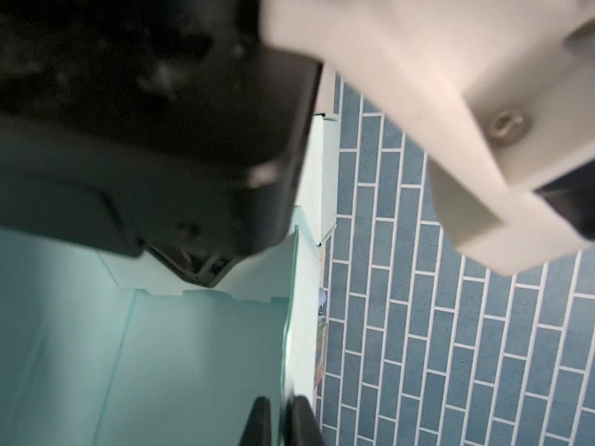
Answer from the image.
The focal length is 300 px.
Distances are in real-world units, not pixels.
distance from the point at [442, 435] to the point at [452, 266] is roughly 34 cm
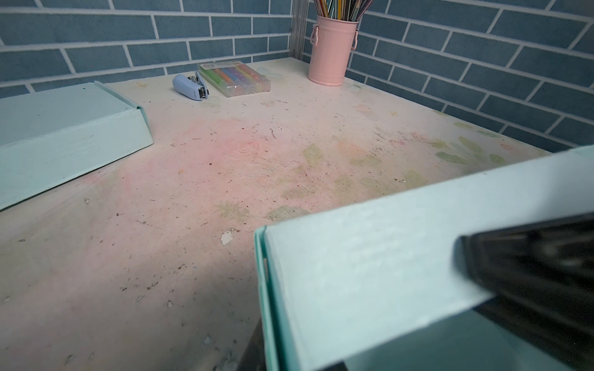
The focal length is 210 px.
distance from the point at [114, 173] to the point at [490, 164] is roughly 53 cm
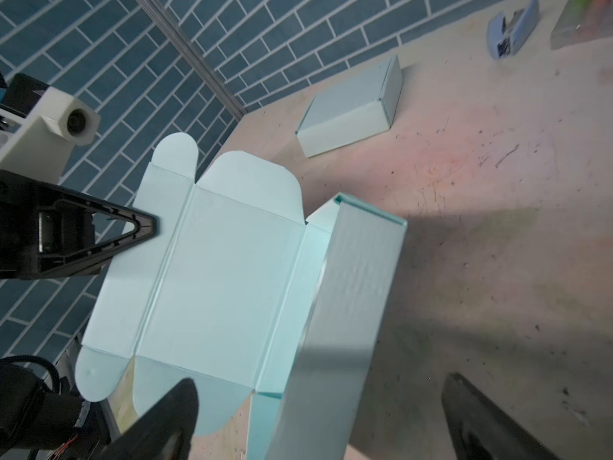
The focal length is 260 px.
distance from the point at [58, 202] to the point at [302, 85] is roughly 65 cm
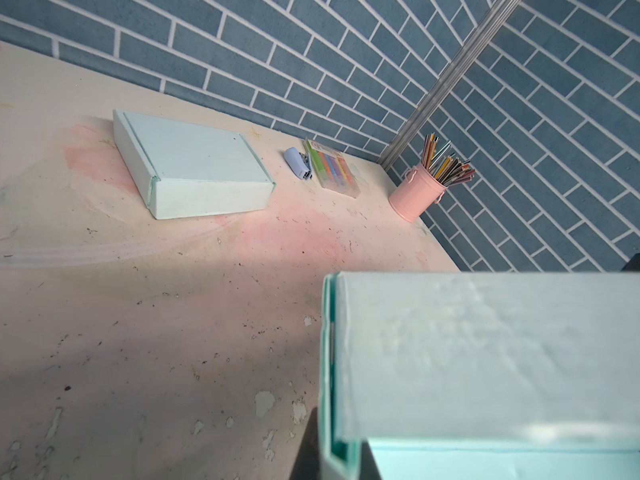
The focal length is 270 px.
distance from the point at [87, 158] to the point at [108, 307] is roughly 17 cm
